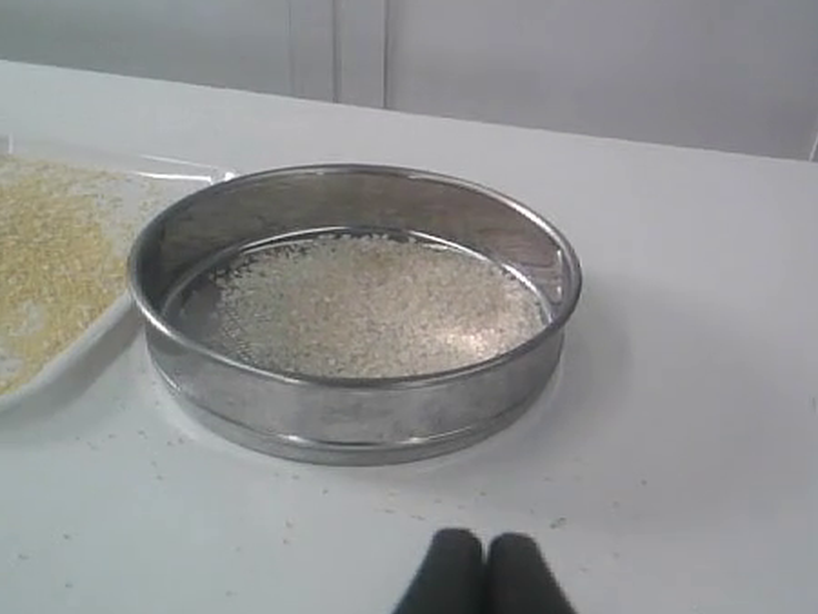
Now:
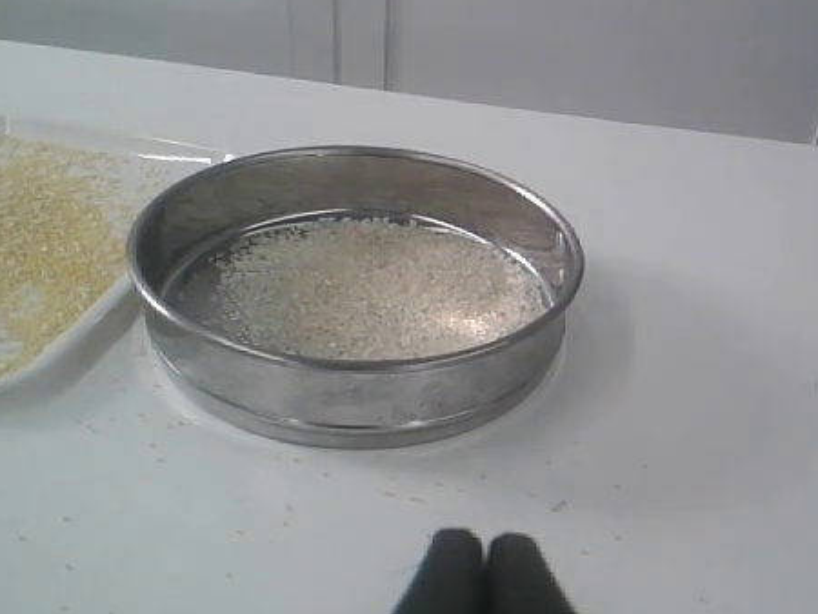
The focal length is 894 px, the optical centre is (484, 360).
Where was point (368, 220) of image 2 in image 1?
[367, 238]
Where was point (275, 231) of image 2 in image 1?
[275, 249]
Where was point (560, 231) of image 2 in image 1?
[558, 248]
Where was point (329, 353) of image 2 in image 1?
[329, 370]
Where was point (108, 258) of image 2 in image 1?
[108, 276]
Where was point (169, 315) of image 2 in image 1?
[169, 332]
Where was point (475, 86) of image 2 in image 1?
[474, 104]
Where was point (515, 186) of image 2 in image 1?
[513, 203]
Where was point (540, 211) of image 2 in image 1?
[538, 228]
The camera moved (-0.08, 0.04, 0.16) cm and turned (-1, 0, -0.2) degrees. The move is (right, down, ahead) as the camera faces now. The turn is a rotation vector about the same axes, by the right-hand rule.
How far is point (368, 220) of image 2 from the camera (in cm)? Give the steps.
Same point in image 1: (367, 238)
Lens distortion: small
Corrected for the turn = (367, 238) rotated by (1, 0, 0.2) degrees = (367, 222)
Disparity in y = 222 - 220 = 2 px, too small to triangulate
Depth ≈ 51.2 cm
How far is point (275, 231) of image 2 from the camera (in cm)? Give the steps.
Same point in image 1: (275, 249)
Lens distortion: small
Corrected for the turn = (275, 249) rotated by (1, 0, 0.2) degrees = (275, 232)
Disparity in y = 232 - 231 = 1 px, too small to triangulate
Depth ≈ 49.3 cm
